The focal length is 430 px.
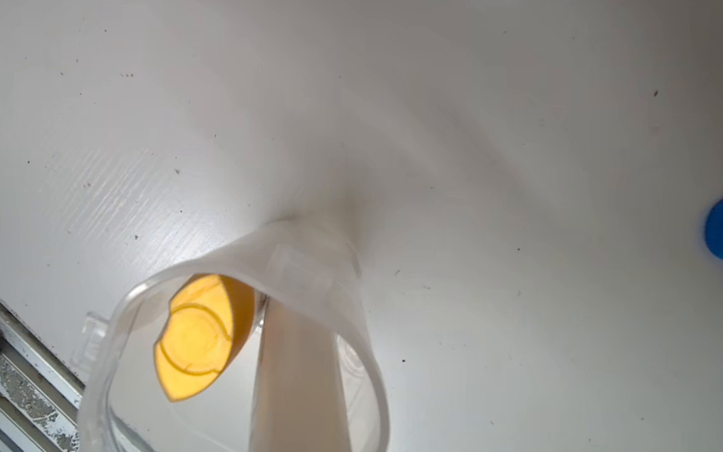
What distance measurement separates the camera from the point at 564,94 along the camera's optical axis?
23.9cm

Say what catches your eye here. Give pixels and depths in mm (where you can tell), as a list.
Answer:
- inner bottle [196,337]: 121 mm
- jar [296,262]

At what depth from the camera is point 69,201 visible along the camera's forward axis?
220 millimetres

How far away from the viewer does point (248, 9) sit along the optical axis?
0.220 metres

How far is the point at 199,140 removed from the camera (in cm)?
22.4

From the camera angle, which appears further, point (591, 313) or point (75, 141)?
point (591, 313)

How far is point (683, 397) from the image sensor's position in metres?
0.260

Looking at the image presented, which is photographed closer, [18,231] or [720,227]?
[18,231]

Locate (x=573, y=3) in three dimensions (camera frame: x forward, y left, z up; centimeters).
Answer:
(23.5, -10.0, 10.1)

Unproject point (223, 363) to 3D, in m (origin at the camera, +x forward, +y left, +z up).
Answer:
(0.125, 0.043, -0.040)

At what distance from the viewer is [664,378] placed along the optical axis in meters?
0.258

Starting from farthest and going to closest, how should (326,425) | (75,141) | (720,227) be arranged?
(720,227) > (75,141) > (326,425)

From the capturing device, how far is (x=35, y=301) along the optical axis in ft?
0.735

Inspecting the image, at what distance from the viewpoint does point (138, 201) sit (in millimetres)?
224

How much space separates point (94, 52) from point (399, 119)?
0.549 feet

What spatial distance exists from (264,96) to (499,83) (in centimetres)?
12.1

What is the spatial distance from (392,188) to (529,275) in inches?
3.42

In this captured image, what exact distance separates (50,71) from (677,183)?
13.21 inches
